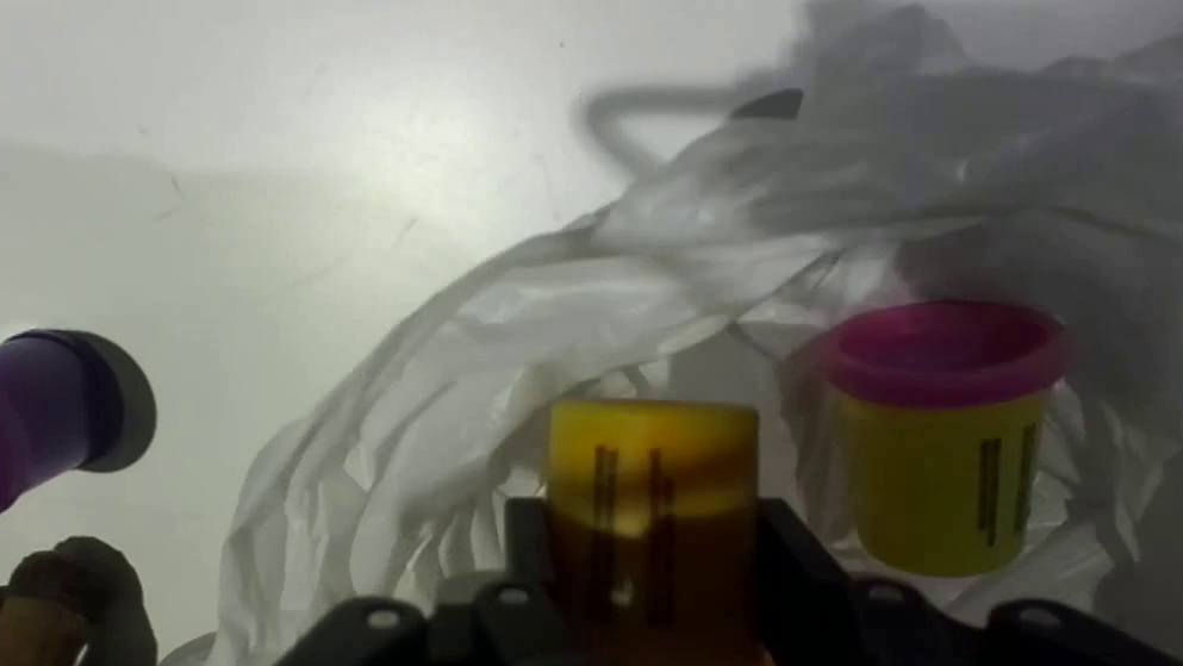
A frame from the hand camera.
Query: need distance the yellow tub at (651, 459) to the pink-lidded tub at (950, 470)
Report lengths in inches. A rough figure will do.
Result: 3 inches
